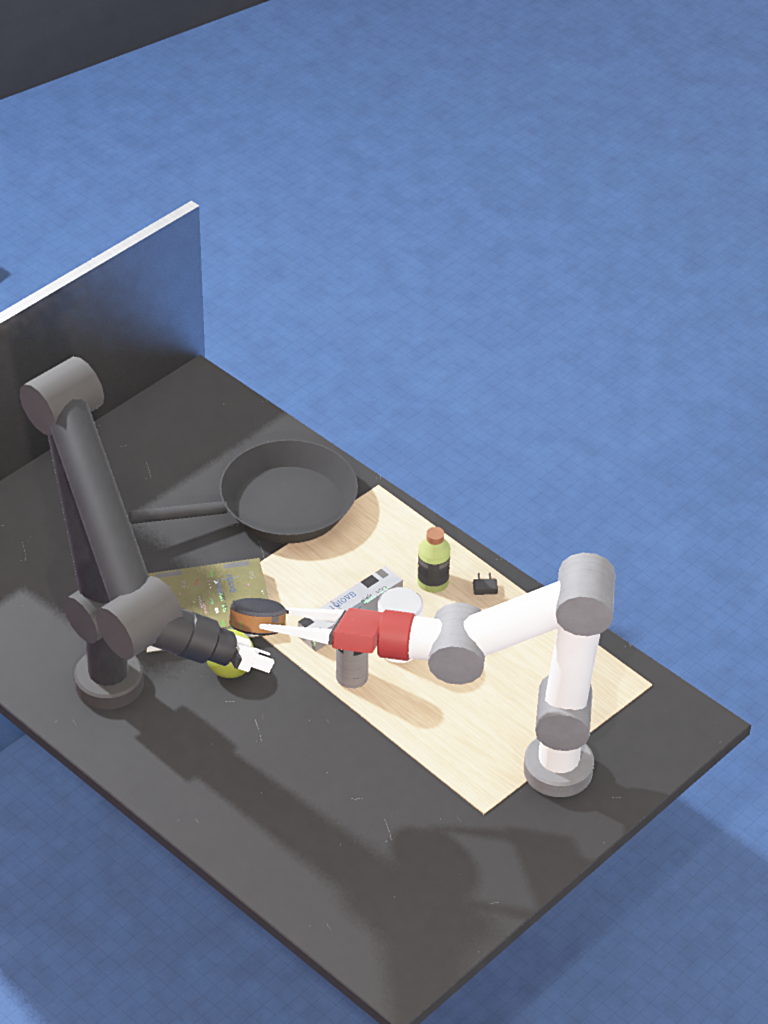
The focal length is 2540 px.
Q1. Depth reading at the plug at (485, 586) (feet)? Format: JSON
A1. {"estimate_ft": 14.1}

Q2. What's the distance to the pan at (277, 492) from the camera position (feet)? Format: JSON
A2. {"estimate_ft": 14.6}

Q3. Can you measure the plug at (485, 586) to the can at (256, 615) (feet)? Format: JSON
A3. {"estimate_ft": 2.0}

Q4. What is the depth value of the spot at pixel (239, 627) (feet)? Format: JSON
A4. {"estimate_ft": 12.5}

